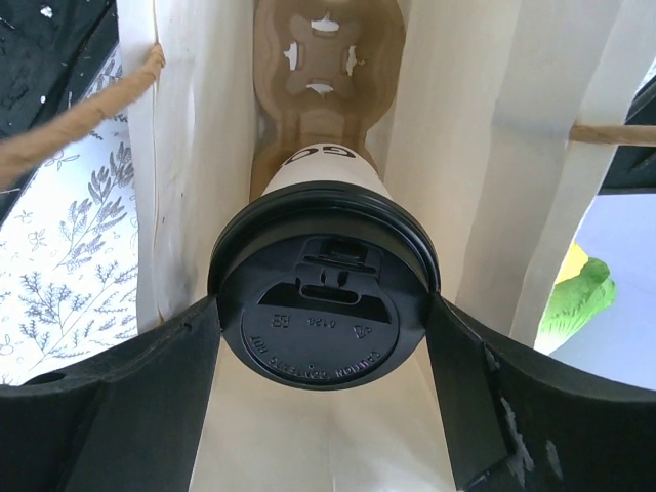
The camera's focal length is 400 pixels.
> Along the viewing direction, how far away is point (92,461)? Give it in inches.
2.6 in
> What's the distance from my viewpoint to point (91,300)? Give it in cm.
32.9 cm
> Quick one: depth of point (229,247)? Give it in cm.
13.8 cm
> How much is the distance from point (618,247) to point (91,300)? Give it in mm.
774 mm
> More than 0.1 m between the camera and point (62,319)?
yes
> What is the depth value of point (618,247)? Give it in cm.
67.9 cm
